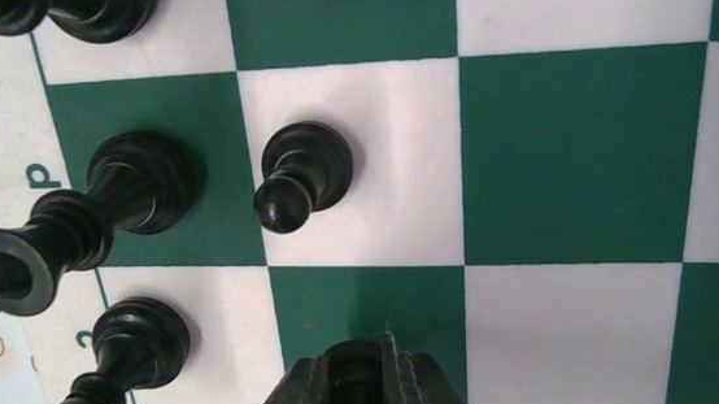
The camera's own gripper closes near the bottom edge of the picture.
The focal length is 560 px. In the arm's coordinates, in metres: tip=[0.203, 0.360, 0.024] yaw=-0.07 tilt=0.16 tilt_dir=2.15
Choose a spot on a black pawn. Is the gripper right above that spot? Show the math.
Black pawn: at (306, 152)
Where the gripper would land: (368, 387)
Offset right in the image ≈ -0.010 m
Offset up in the image ≈ 0.039 m
Image right, in the arm's axes = (cos(yaw), sin(yaw)) = (cos(-0.07), sin(-0.07)) = (0.998, -0.070)
Image up, in the arm's axes = (-sin(yaw), cos(yaw)) = (0.070, 0.998)
Move = offset right · image right + offset up · image up = -0.010 · (0.998, -0.070) + 0.039 · (0.070, 0.998) = (-0.007, 0.040) m
Goal = tip + move = (0.203, 0.360) + (-0.007, 0.040) = (0.196, 0.400) m
Length of the move = √((-0.007)² + 0.040²) = 0.041 m
Lined up (within 0.02 m)? 0.041 ≥ 0.02, so no
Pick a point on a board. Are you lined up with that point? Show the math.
Board: at (600, 74)
Where the gripper would land: (368, 387)
Offset right in the image ≈ 0.036 m
Offset up in the image ≈ 0.051 m
Image right, in the arm's axes = (cos(yaw), sin(yaw)) = (cos(-0.07), sin(-0.07)) = (0.998, -0.070)
Image up, in the arm's axes = (-sin(yaw), cos(yaw)) = (0.070, 0.998)
Move = offset right · image right + offset up · image up = 0.036 · (0.998, -0.070) + 0.051 · (0.070, 0.998) = (0.039, 0.048) m
Goal = tip + move = (0.203, 0.360) + (0.039, 0.048) = (0.242, 0.408) m
Length of the move = √(0.039² + 0.048²) = 0.062 m
Lined up (within 0.02 m)? 0.062 ≥ 0.02, so no
